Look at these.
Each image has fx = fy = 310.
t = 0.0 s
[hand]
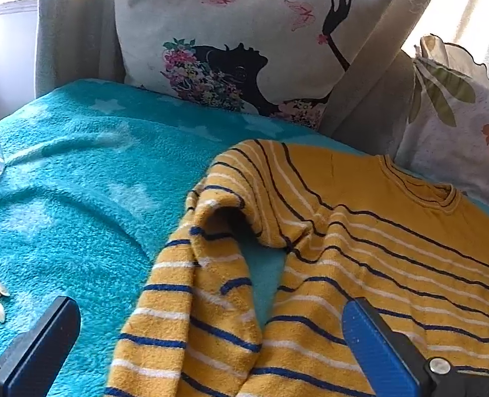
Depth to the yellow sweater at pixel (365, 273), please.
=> 10.1 inches
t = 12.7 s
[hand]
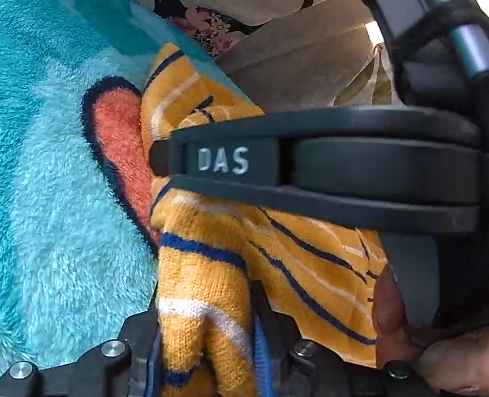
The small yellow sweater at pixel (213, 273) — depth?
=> 3.5 inches
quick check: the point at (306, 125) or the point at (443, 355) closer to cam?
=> the point at (306, 125)
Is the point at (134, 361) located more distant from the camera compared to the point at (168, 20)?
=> no
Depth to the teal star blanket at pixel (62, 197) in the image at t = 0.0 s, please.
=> 10.2 inches
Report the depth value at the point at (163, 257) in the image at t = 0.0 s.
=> 8.6 inches
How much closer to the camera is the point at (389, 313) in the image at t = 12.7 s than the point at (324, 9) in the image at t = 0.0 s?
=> 8.7 inches
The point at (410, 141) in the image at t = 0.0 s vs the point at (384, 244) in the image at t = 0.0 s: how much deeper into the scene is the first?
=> 6.0 inches
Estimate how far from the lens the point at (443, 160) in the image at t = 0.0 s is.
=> 17.1 inches
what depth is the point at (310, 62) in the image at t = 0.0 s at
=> 14.6 inches
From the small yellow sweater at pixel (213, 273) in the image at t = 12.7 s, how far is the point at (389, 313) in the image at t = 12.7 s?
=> 2.3 inches
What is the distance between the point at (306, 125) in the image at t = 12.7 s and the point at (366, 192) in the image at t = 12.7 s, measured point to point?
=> 0.6 inches
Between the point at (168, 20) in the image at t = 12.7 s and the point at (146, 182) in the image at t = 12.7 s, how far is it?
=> 8.3 inches
